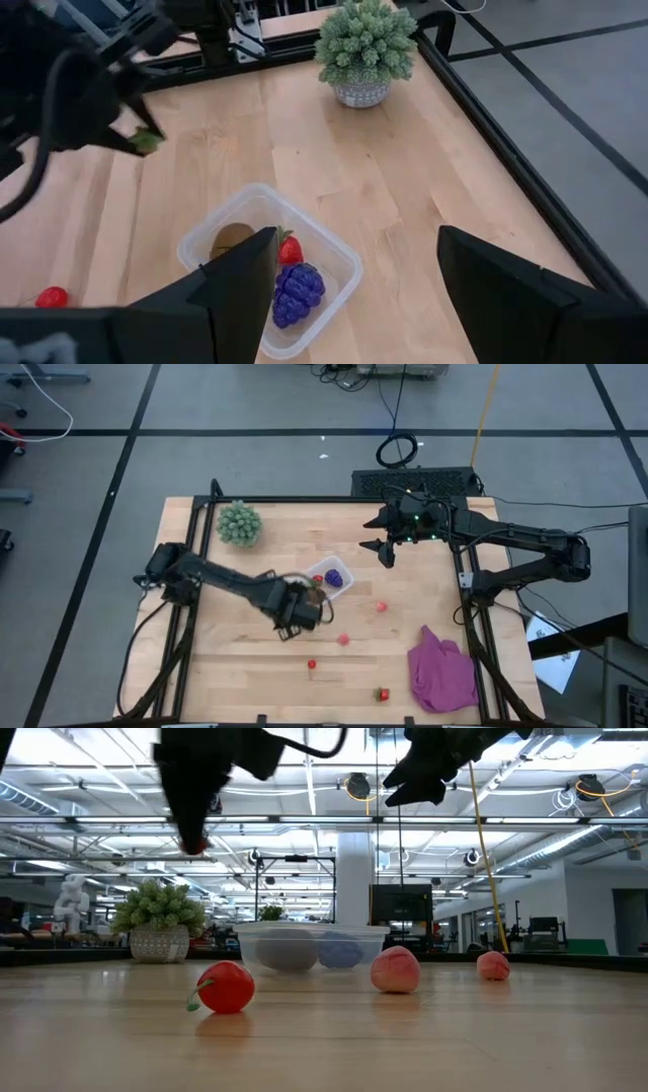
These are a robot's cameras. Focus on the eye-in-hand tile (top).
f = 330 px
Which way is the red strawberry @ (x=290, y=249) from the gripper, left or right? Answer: From what I can see, left.
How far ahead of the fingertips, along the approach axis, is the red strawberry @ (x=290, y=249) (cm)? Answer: Estimated 21.1 centimetres.
